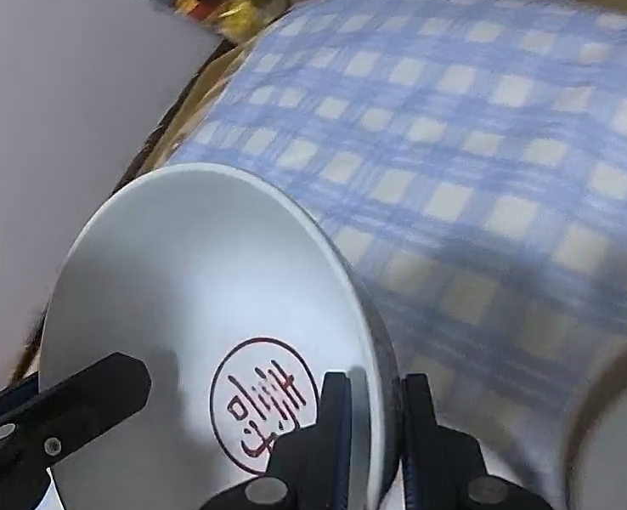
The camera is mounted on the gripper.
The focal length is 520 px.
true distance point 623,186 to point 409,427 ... 27.7 cm
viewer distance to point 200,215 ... 13.6 cm
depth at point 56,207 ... 120.3 cm
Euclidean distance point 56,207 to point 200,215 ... 123.8 cm
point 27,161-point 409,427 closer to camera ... point 409,427
